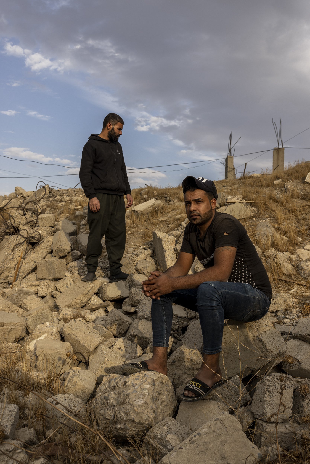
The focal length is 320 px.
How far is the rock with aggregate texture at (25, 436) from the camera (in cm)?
230.9
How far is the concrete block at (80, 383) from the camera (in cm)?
289.5
